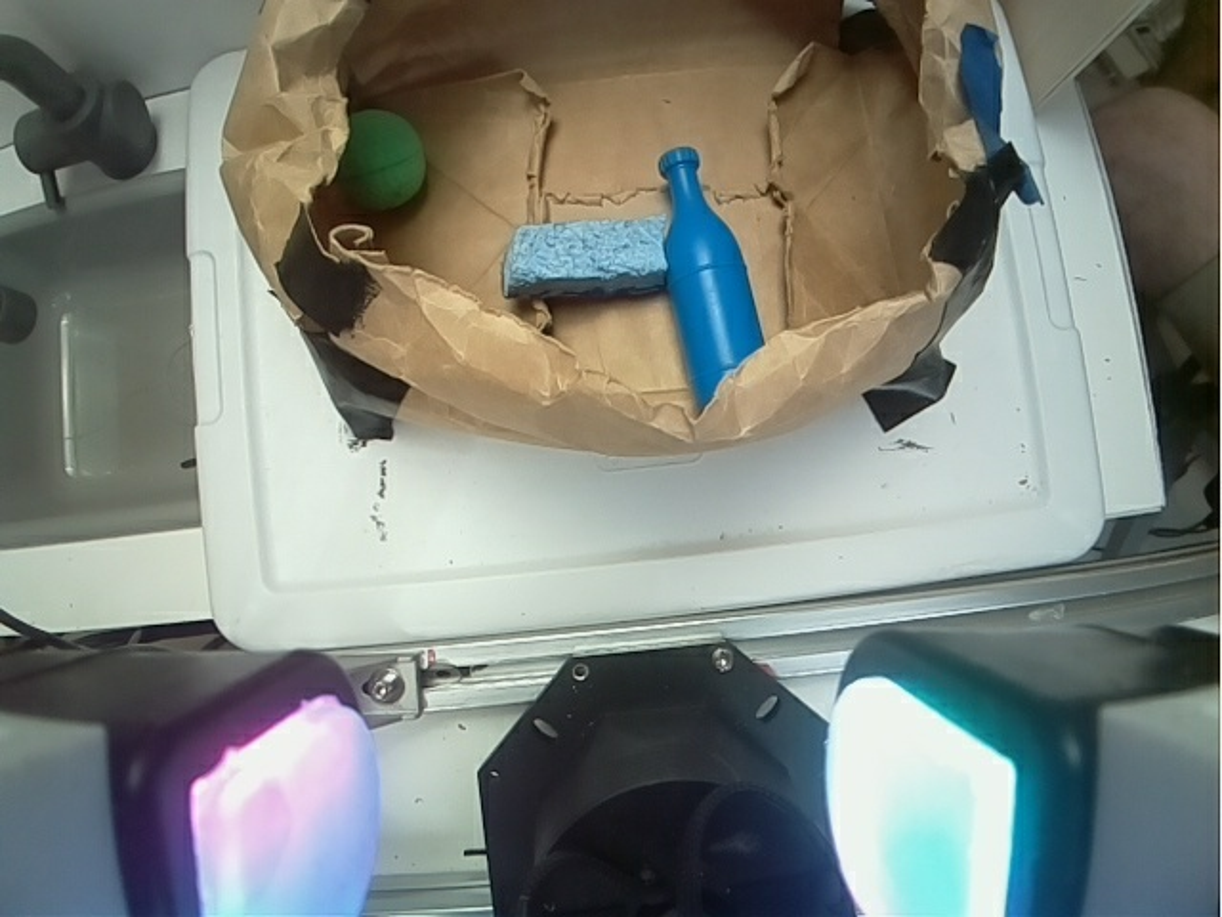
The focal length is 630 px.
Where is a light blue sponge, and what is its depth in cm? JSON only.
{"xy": [587, 258], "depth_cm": 25.2}
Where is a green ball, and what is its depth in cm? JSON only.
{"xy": [382, 161], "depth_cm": 26.3}
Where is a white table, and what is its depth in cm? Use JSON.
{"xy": [631, 535], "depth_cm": 27.8}
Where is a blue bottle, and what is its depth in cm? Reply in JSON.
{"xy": [707, 289], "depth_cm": 25.5}
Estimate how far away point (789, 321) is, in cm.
27.3
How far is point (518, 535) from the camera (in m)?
0.280
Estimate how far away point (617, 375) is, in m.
0.279
